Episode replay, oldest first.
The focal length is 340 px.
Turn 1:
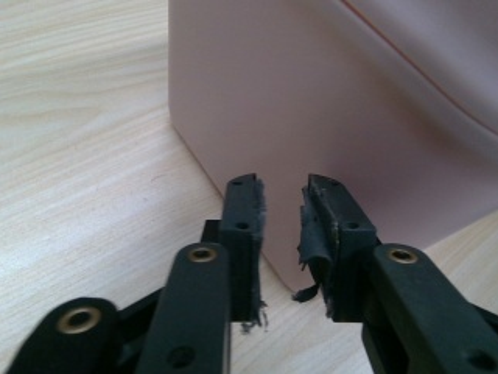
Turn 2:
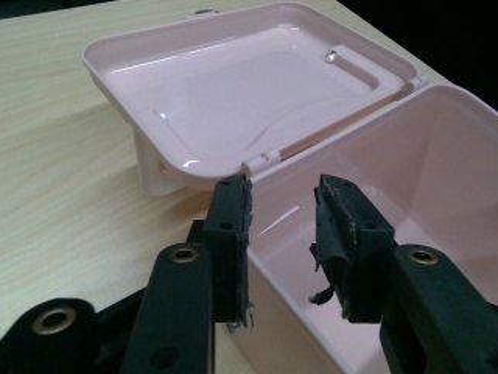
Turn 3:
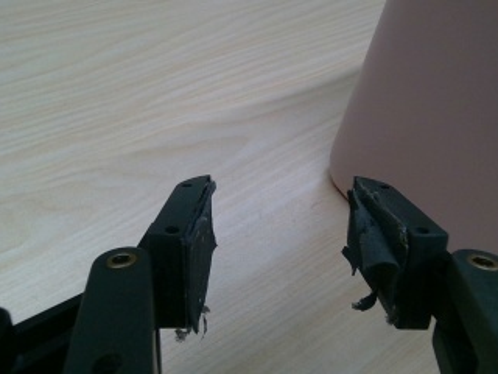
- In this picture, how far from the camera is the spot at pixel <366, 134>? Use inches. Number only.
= 5.7
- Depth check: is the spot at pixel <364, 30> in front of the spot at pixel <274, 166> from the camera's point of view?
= No.
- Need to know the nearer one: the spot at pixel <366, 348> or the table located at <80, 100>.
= spot at pixel <366, 348>
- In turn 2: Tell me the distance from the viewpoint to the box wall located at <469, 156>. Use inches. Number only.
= 10.2
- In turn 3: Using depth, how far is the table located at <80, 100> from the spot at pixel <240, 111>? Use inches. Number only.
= 4.0
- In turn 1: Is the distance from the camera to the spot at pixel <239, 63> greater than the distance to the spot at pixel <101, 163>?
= No.
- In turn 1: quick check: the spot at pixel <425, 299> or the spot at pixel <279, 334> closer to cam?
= spot at pixel <425, 299>
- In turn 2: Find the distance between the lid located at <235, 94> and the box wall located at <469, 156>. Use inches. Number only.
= 7.4
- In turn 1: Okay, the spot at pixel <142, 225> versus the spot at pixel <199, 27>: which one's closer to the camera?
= spot at pixel <199, 27>
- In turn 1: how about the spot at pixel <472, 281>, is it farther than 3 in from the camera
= Yes.
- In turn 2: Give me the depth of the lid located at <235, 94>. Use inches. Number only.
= 10.2
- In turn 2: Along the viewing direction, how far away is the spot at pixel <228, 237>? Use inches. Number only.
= 3.1
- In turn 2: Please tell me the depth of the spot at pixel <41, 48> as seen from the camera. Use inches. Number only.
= 14.8
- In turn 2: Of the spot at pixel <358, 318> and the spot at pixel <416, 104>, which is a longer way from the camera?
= spot at pixel <416, 104>
